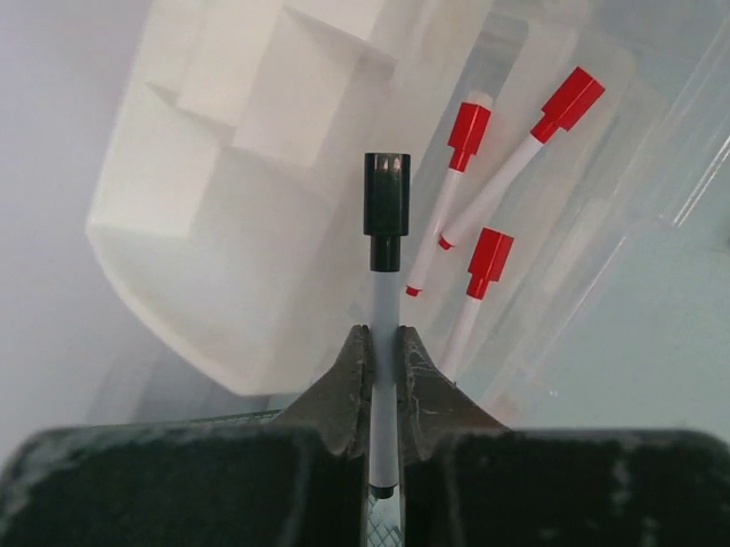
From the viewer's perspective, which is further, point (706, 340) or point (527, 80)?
point (706, 340)

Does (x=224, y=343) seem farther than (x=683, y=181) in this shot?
No

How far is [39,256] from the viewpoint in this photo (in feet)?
1.30

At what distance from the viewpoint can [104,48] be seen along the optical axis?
0.36 m

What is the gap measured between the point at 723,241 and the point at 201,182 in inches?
13.05

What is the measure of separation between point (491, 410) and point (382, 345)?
0.29 metres

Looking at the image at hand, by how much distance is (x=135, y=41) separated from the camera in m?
0.37

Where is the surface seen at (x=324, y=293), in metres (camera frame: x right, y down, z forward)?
(-0.017, 0.009, 0.217)

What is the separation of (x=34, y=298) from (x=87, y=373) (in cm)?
9.0

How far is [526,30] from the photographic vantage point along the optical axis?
0.779ft

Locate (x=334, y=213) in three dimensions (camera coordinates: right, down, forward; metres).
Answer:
(-0.012, -0.025, 0.206)

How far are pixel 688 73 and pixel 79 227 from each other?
46.2 centimetres

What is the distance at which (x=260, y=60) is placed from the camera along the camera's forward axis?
0.26 meters

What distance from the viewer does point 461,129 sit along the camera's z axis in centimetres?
24.4

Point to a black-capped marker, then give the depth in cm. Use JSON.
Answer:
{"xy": [383, 228], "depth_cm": 14.3}

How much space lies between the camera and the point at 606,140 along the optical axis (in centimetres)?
34.1

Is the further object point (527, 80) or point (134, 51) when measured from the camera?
point (134, 51)

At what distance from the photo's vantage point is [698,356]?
288 mm

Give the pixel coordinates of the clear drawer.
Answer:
[607,148]
